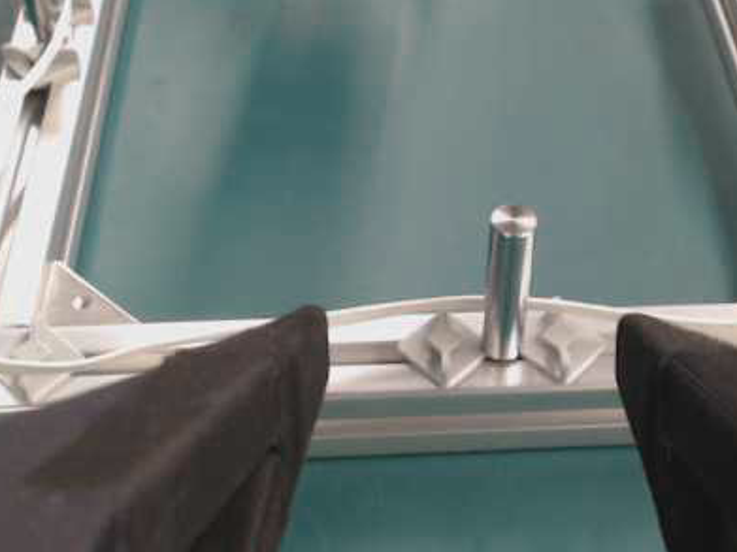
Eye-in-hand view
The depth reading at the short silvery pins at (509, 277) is 31.1 centimetres.
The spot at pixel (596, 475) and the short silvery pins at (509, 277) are 7.2 centimetres apart.
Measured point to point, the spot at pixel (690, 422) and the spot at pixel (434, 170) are 31.1 centimetres apart.
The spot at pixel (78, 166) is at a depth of 41.6 centimetres.
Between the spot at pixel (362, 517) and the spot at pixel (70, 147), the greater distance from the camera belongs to the spot at pixel (70, 147).
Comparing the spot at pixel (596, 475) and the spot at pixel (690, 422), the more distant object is the spot at pixel (596, 475).
